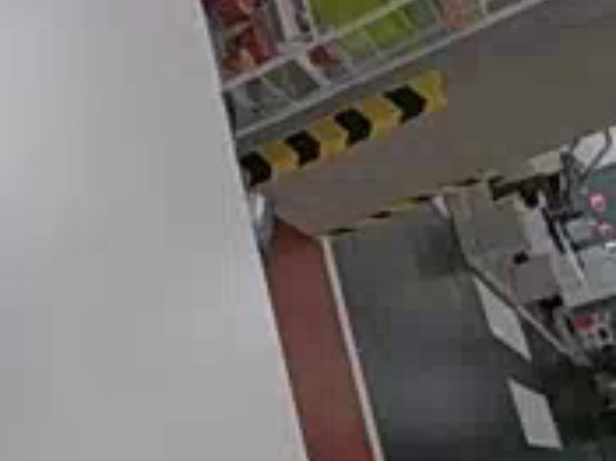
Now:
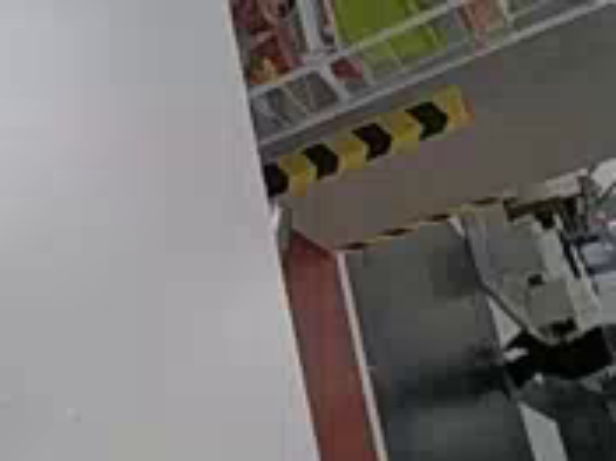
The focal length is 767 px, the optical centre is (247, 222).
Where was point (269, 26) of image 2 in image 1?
[245, 16]
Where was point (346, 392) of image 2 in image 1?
[336, 375]
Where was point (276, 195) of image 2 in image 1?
[258, 184]
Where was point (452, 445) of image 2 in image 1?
[443, 423]
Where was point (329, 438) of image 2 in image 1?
[320, 421]
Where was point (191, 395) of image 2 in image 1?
[174, 381]
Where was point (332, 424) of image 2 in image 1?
[323, 407]
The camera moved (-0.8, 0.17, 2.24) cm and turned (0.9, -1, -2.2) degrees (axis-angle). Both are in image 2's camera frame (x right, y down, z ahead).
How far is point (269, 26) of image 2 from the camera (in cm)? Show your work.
In image 1: (245, 16)
Lens distortion: small
Without the rotation = (245, 16) rotated by (-0.9, 1, 2.2) degrees = (266, 29)
Shift in x = 266 - 269 = -3 px, too small to triangulate
Depth: about 198.7 cm
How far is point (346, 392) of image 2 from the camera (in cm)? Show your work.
In image 1: (336, 375)
Lens distortion: small
Without the rotation = (336, 375) rotated by (-0.9, 1, 2.2) degrees = (344, 391)
Shift in x = 344 - 346 = -2 px, too small to triangulate
Depth: about 302.3 cm
